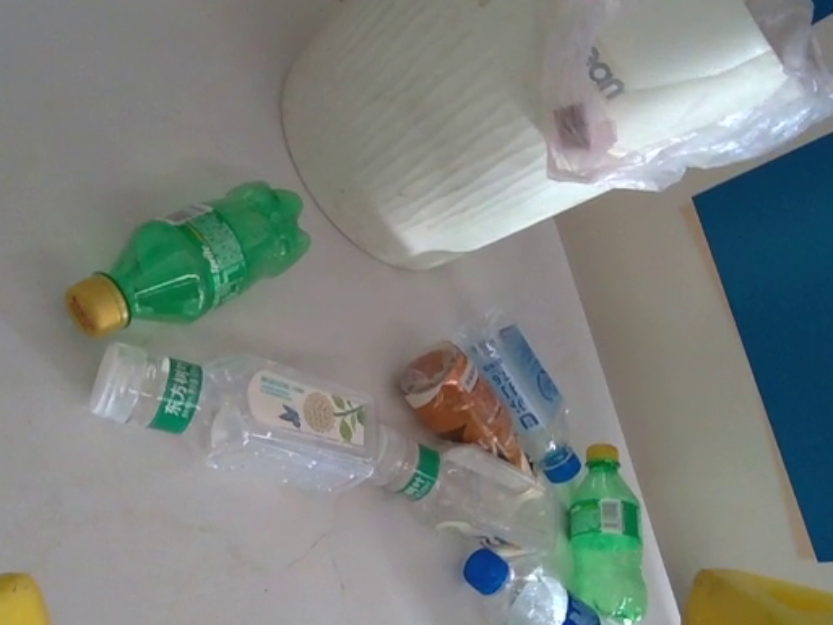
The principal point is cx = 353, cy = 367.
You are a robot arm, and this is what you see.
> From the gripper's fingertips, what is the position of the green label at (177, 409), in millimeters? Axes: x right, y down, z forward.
(-94, -13, 243)
